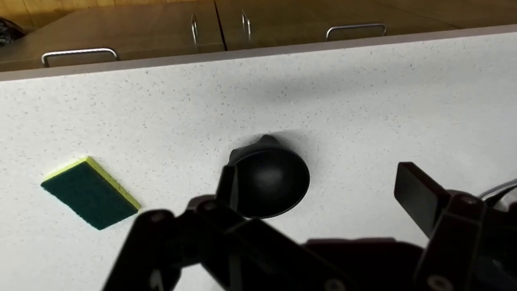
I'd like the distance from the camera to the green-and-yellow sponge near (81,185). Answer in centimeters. The camera is 40.5 cm from the green-and-yellow sponge near (81,185).
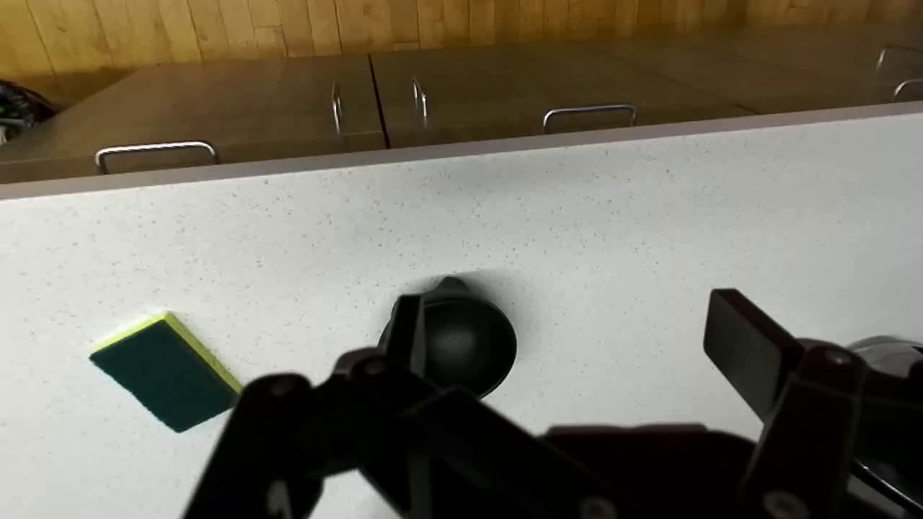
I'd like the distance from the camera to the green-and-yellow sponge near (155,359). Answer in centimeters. The camera is 45.7 cm from the green-and-yellow sponge near (155,359).
